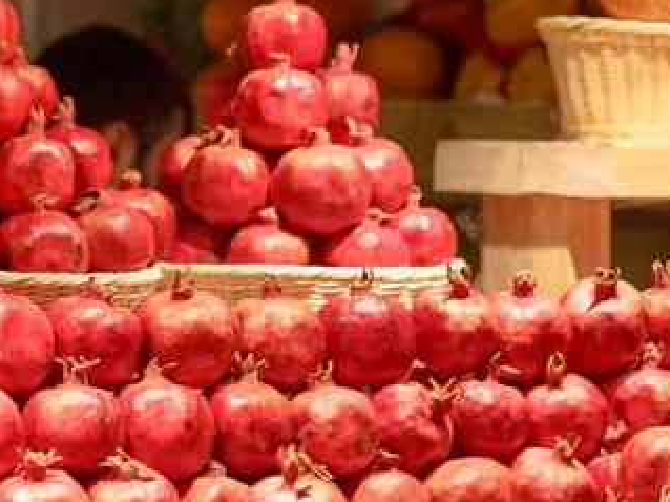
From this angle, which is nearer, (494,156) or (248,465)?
(248,465)

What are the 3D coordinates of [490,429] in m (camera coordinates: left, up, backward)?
(-0.21, -0.24, -2.58)

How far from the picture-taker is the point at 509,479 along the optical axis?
256 cm

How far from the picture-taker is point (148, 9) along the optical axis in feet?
20.2

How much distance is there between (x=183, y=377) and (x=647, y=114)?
4.46 ft

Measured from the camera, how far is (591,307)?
2.72 m

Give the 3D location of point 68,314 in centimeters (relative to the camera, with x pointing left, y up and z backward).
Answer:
(34, -8, -243)

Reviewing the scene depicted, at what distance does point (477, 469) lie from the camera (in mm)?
2536

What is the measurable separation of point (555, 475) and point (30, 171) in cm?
88

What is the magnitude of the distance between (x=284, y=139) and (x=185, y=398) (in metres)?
0.80

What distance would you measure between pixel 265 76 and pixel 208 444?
2.90 feet

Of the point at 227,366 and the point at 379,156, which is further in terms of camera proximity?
the point at 379,156

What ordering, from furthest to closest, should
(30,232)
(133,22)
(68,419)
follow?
(133,22) > (30,232) > (68,419)

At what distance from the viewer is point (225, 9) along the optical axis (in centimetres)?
436

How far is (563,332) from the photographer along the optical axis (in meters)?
2.68

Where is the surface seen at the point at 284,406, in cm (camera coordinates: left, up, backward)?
(7, -20, -247)

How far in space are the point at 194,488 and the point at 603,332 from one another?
2.16 feet

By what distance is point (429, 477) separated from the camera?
8.42 ft

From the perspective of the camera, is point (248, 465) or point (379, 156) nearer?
point (248, 465)

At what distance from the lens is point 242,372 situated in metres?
2.54

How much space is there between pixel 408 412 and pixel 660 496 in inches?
17.3

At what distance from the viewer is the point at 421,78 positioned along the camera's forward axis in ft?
15.3

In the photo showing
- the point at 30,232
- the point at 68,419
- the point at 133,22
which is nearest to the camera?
the point at 68,419
